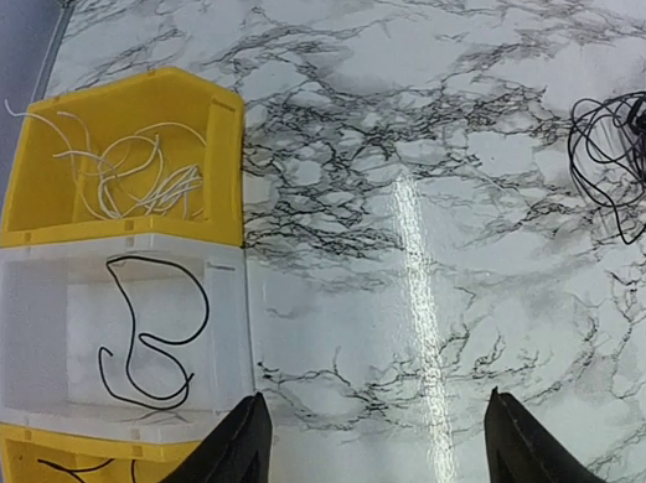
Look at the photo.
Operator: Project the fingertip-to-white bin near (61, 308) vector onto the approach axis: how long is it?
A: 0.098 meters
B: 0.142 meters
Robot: B: 0.142 meters
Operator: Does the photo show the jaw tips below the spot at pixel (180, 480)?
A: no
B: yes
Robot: A: no
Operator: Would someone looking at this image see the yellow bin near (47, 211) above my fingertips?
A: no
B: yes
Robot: B: yes
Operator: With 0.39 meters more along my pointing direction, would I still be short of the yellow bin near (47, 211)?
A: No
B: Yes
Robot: A: No
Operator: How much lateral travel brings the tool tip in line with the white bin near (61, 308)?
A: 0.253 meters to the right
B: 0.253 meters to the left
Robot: B: 0.253 meters to the left
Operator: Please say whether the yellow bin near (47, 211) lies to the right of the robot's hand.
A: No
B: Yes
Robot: A: No
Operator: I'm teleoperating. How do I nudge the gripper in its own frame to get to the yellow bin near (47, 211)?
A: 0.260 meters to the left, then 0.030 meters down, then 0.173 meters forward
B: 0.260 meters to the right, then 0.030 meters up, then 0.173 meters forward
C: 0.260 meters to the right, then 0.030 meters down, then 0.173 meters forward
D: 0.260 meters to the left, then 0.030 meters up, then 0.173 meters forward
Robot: A: 0.260 meters to the left, then 0.030 meters down, then 0.173 meters forward
